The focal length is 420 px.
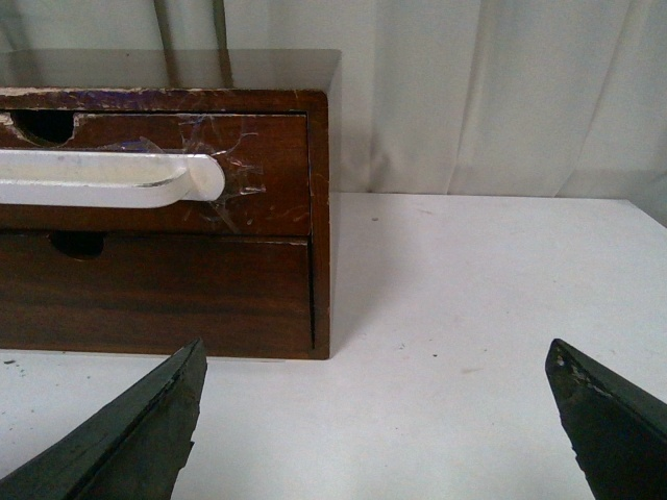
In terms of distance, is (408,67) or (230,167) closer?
(230,167)

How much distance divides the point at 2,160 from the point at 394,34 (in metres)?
0.438

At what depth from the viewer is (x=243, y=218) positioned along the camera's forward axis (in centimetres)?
27.4

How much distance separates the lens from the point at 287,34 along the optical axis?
1.693 feet

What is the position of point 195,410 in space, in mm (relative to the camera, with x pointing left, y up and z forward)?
(32, -36, 94)

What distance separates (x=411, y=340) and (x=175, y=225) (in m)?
0.222

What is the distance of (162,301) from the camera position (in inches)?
12.24

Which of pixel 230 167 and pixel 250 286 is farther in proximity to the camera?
pixel 250 286

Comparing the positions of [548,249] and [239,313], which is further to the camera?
[548,249]

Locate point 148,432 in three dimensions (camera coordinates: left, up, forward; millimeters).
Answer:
(34, -32, 75)

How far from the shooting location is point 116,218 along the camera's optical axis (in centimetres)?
27.9

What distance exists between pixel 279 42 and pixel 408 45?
6.34 inches

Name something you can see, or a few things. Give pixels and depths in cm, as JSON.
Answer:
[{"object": "pale curtain", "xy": [500, 94], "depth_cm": 54.4}]

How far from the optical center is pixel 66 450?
6.5 cm

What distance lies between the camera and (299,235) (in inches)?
11.08

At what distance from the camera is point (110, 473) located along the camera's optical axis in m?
0.065

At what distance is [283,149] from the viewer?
0.816 feet

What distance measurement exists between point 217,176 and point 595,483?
0.763ft
